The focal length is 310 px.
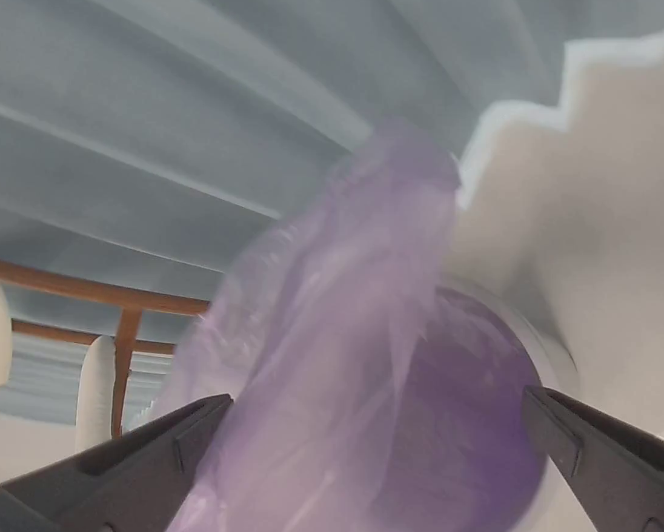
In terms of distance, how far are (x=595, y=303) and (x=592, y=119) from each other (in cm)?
27.2

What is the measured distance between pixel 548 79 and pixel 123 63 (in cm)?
53.4

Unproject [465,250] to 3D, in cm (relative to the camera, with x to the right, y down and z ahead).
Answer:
(20.9, -2.4, 46.2)

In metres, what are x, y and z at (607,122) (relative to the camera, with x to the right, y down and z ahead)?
(0.387, -0.203, 0.312)

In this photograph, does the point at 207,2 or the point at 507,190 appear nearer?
the point at 207,2

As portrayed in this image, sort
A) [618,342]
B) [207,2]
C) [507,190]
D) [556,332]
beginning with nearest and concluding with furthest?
[207,2]
[618,342]
[556,332]
[507,190]

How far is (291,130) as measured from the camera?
42.7cm

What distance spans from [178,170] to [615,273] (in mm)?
562

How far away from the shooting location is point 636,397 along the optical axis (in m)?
0.235

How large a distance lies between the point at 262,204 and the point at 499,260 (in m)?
0.358

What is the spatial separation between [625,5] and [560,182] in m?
0.284

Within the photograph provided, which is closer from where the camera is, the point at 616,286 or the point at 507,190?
the point at 616,286

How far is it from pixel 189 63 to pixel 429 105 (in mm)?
309

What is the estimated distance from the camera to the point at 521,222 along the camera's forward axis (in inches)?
15.73

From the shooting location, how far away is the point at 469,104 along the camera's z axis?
40.9 cm

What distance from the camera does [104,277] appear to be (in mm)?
573

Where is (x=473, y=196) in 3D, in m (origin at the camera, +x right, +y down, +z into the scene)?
(0.230, -0.113, 0.470)

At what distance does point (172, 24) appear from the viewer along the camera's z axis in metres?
0.290

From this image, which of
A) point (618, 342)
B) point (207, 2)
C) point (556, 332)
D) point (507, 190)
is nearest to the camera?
point (207, 2)

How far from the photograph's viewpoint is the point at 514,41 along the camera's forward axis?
0.280 m

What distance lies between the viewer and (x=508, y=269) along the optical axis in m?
0.402

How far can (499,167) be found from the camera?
0.442m

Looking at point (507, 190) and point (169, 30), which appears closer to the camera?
point (169, 30)
